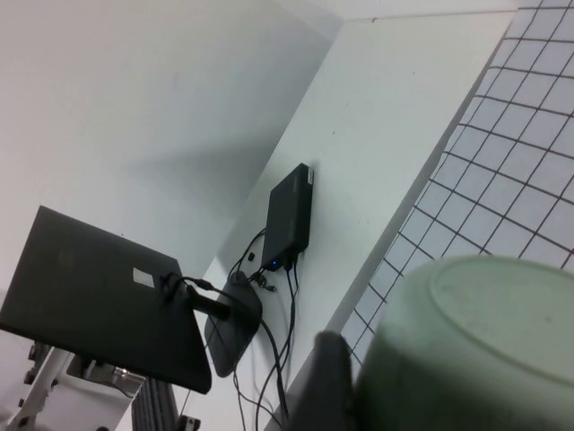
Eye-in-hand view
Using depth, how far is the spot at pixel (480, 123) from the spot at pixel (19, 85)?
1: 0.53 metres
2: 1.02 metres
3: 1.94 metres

2

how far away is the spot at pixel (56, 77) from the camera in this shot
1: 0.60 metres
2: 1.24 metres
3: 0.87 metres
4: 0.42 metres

2

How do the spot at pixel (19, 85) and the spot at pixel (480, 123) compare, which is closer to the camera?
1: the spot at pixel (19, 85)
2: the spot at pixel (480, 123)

2

